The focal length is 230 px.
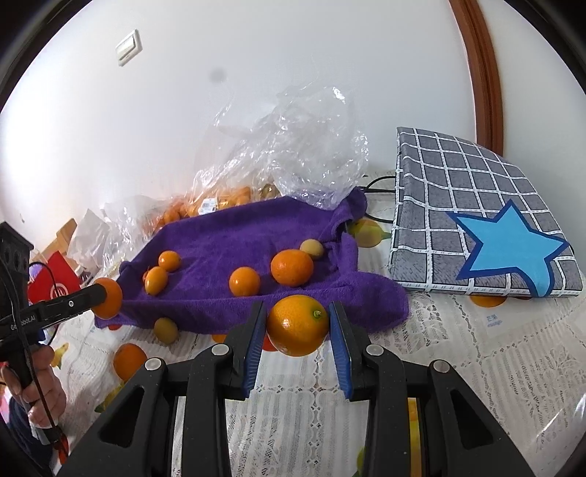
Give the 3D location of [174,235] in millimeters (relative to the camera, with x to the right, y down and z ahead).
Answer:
(-226, -26, 376)

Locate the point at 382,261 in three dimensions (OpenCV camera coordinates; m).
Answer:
(0.091, 0.013, 0.227)

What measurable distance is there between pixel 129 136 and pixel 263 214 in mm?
506

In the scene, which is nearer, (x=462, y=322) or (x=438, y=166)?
(x=462, y=322)

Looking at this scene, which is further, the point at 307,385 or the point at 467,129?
the point at 467,129

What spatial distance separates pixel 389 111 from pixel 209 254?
44.5cm

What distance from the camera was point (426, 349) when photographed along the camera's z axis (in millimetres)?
134

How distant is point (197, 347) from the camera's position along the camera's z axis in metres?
0.188

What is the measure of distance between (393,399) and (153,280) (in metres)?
0.296

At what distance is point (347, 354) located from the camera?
7.7 centimetres

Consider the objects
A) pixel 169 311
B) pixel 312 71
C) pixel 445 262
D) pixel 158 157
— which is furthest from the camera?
pixel 158 157

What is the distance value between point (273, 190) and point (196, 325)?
0.266 meters

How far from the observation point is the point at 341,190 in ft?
0.907

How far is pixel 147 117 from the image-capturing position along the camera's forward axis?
419mm

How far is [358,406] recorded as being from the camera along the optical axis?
4.62 inches

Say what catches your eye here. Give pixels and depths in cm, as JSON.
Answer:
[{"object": "smaller orange", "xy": [297, 324], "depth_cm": 10.5}, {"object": "pale fruit", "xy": [166, 330], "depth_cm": 18.9}, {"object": "blue star", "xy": [483, 228], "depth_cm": 18.8}]

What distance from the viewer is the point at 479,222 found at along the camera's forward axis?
0.643 ft

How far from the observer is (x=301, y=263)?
0.208 metres
